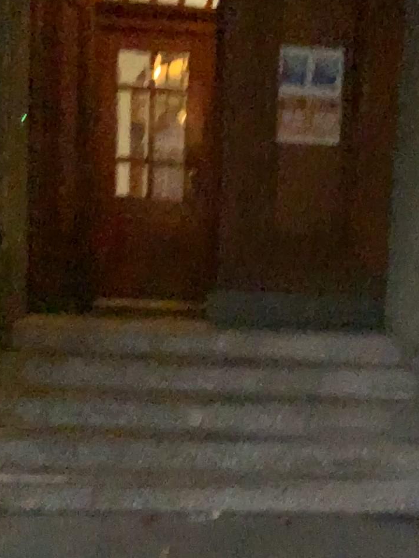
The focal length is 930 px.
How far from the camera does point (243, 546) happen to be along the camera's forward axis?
375 cm

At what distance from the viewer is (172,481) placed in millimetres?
4495

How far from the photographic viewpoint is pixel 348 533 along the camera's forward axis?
399 centimetres

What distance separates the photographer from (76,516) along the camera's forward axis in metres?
4.11
